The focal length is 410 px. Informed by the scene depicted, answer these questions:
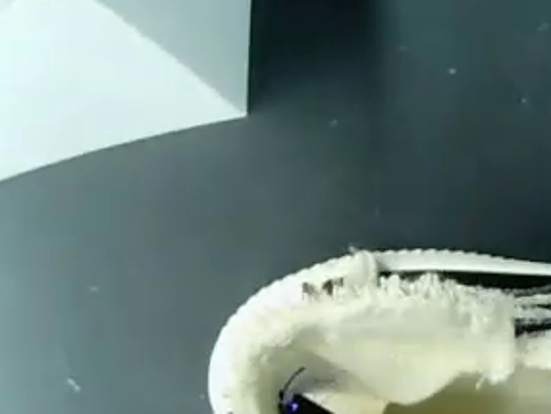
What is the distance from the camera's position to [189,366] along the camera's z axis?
0.217 meters

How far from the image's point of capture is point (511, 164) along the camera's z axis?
0.175m

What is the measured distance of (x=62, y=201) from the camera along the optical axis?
0.279 meters

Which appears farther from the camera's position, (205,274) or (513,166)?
(205,274)

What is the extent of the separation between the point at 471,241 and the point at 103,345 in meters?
0.231

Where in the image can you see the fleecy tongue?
(405, 355)

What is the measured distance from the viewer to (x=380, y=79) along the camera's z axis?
8.13 inches

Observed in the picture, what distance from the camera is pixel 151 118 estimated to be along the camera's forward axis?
22.3 cm

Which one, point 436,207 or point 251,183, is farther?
point 251,183

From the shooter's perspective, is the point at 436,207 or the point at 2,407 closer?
the point at 436,207

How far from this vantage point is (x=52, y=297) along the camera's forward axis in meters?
0.269

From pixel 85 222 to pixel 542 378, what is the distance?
0.923ft

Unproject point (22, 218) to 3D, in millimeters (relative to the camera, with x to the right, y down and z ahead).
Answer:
(-214, 4, 298)

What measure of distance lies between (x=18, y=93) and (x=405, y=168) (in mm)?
196

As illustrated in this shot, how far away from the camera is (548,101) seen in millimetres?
172

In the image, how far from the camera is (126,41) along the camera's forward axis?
0.143m

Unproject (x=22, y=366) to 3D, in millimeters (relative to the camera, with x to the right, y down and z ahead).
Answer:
(-216, 127, 276)

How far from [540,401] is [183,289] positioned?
0.190 metres
